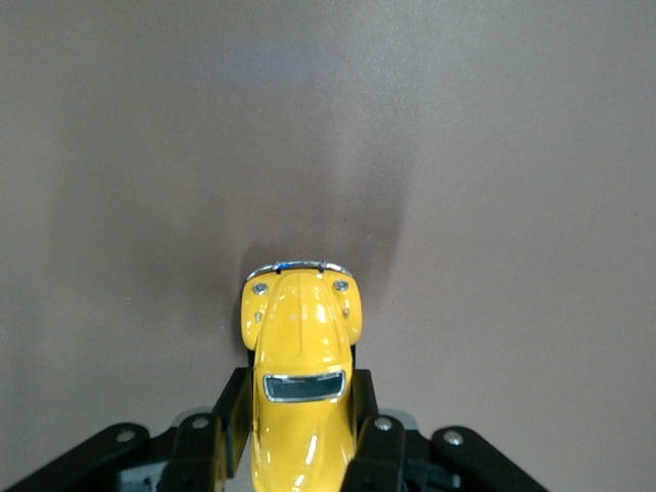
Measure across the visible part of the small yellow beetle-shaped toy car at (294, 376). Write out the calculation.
Physical size ≈ 3.4 cm
Endpoints: (253, 376), (352, 376)
Size in pixels = 352 - 253 = 99 px
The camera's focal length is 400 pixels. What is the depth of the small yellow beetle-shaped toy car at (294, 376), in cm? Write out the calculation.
Distance = focal length * physical size / size in pixels = 400 * 3.4 / 99 = 13.7 cm
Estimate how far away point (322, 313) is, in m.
0.140
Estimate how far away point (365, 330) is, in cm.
16.7
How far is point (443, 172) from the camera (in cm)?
16.0
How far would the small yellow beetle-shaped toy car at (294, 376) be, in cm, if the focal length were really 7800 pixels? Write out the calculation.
Distance = focal length * physical size / size in pixels = 7800 * 3.4 / 99 = 267.9 cm
